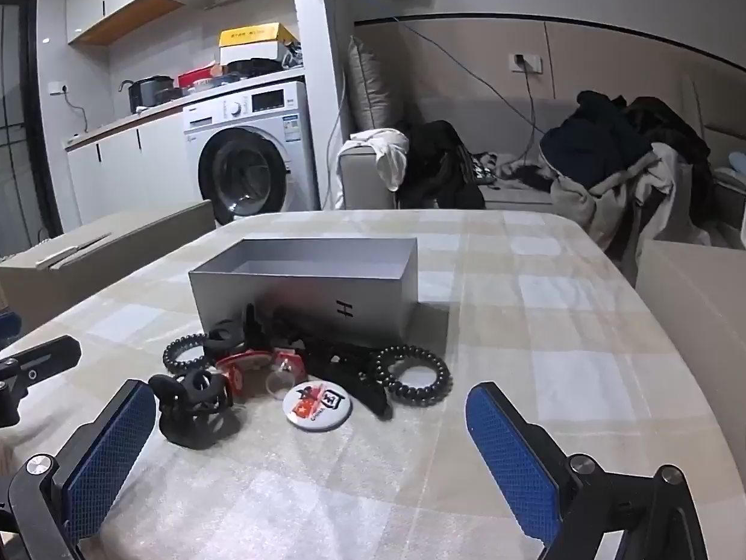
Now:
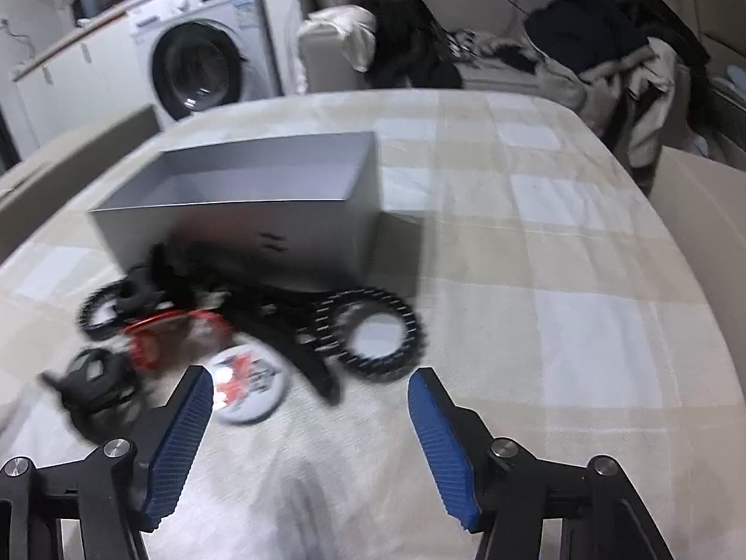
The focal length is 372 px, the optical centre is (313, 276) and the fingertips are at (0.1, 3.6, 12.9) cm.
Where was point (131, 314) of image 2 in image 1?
[221, 353]
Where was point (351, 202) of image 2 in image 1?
[403, 285]
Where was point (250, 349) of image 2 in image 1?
[320, 383]
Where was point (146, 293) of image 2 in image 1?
[239, 338]
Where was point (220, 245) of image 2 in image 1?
[301, 309]
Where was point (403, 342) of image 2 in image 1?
[435, 380]
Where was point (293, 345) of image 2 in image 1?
[355, 381]
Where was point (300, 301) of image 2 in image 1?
[360, 352]
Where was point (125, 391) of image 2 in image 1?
[214, 405]
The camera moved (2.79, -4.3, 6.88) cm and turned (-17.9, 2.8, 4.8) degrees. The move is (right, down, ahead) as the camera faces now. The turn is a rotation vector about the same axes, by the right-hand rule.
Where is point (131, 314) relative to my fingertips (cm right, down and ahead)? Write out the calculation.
Same point in image 1: (221, 353)
Lens distortion: too large to triangulate
Estimated depth ≈ 19.8 cm
Right of the camera ≈ -10.6 cm
Down from the camera ≈ 2.2 cm
From the fingertips = (right, down, depth) − fingertips = (-10.6, 2.2, 19.8) − (0.1, 3.6, 12.9) = (-10.7, -1.4, 6.9) cm
Would the fingertips close on that exact spot? no
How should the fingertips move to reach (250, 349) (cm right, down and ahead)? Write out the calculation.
Same point in image 1: (320, 383)
Lens distortion: small
Without the rotation = (320, 383) rotated by (17.9, -2.8, -4.8) degrees = (306, 264)
Parallax in y = 264 − 349 = -85 px
Pixels from centre = 264 − 276 = -12 px
Depth = (focal length × move down − pixels from centre × move ahead) / parallax = (372 × (-4.3) − (-12) × 6.88) / (-85) = (-1599.6 − (-82.56)) / (-85) = -1517.04 / (-85) = 17.8 cm
Right of the camera = (x − centre x) × depth / focal length = (250 − 313) × 17.8 / 372 = -3.0 cm
Down from the camera = (y − centre y) × depth / focal length = (349 − 276) × 17.8 / 372 = 3.5 cm
From the fingertips = (right, down, depth) − fingertips = (-3.0, 3.5, 17.8) − (0.1, 3.6, 12.9) = (-3.1, -0.1, 4.9) cm
Would the fingertips close on that exact spot? no
